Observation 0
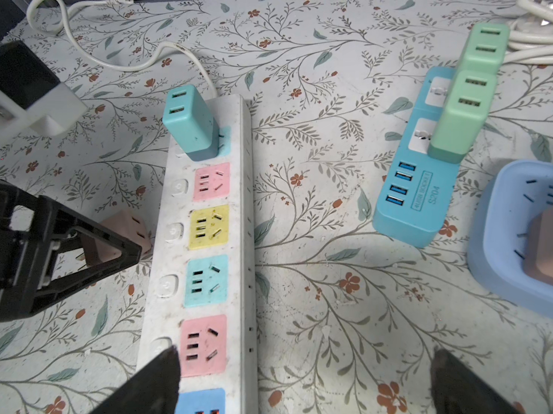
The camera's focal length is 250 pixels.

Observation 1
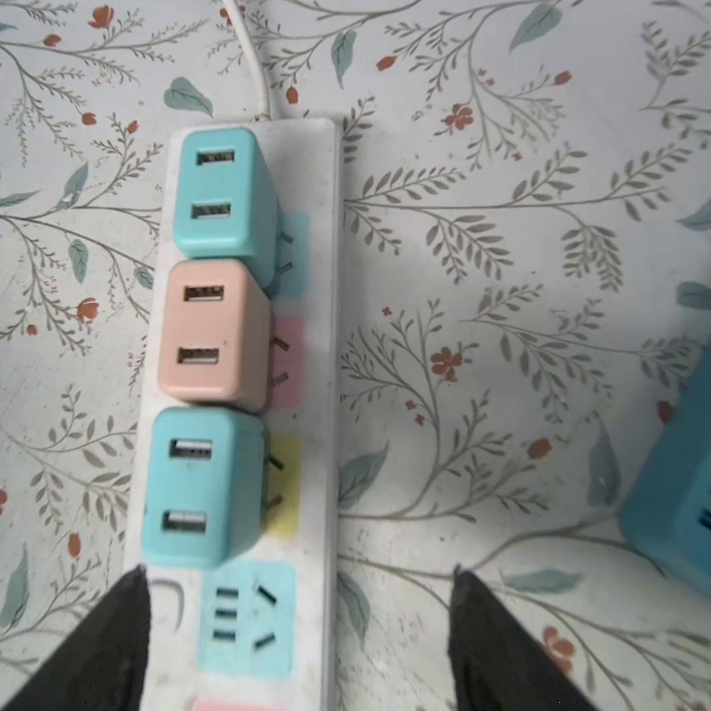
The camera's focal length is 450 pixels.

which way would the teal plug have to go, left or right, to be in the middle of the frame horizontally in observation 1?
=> right
